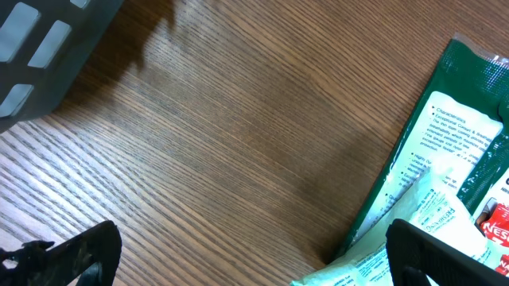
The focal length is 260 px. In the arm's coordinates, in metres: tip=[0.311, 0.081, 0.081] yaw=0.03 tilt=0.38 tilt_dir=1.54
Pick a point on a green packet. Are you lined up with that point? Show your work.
Green packet: at (455, 126)
Going straight down, the gripper lands at: (251, 180)
Gap right in the picture: about 0.139 m
Gap up in the picture: about 0.041 m
Picture right, in the arm's axes = (cos(yaw), sin(yaw)) = (cos(0.03), sin(0.03)) = (1.000, 0.030)
Picture up, in the arm's axes = (-sin(yaw), cos(yaw)) = (-0.030, 1.000)
Move = gap right * picture right + gap up * picture up = 0.139 * (1.000, 0.030) + 0.041 * (-0.030, 1.000) = (0.138, 0.045) m
New position = tip + move = (0.311, 0.081) + (0.138, 0.045) = (0.449, 0.126) m
Distance to move = sqrt(0.138^2 + 0.045^2) = 0.145 m
Lined up (within 0.02 m)? 0.145 >= 0.02, so no
